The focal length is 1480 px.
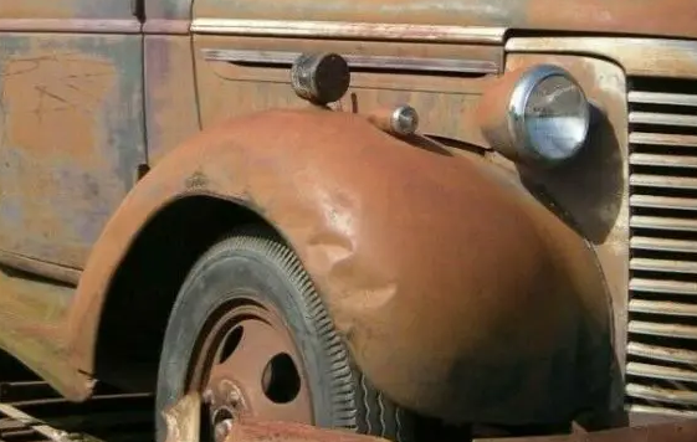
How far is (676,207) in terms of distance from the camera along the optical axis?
3.12 metres

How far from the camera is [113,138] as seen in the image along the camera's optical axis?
425cm

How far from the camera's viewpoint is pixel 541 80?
122 inches

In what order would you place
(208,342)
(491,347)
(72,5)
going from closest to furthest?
(491,347)
(208,342)
(72,5)

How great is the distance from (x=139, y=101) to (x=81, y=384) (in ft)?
2.64

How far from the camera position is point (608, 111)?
3.17 meters

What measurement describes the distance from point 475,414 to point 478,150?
669mm

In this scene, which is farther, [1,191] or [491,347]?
[1,191]

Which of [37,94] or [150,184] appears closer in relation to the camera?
[150,184]

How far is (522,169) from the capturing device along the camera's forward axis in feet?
10.6

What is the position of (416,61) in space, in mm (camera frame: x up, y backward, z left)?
(370, -3429, -158)

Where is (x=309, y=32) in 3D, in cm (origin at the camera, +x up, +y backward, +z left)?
(46, -363, 9)

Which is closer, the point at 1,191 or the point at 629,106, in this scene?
the point at 629,106

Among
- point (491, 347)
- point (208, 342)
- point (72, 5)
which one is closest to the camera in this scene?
point (491, 347)

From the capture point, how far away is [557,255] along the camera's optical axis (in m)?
3.07

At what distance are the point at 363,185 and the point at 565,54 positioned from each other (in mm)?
581

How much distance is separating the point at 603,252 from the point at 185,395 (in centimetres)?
100

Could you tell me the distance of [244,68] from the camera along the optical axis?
381 cm

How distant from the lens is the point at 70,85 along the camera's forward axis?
4.41 meters

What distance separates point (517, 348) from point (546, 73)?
0.59 metres

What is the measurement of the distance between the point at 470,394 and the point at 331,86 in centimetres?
87

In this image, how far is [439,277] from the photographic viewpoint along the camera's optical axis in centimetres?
288

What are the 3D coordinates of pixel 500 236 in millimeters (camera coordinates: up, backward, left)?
(-30, -2968, -301)
